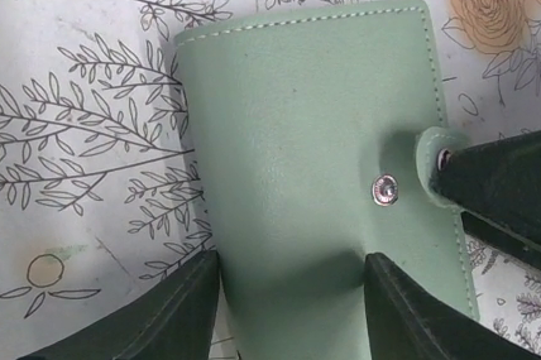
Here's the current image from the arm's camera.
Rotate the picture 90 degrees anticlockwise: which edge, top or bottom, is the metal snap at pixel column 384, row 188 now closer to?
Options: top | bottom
top

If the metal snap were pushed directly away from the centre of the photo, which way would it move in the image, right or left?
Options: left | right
right

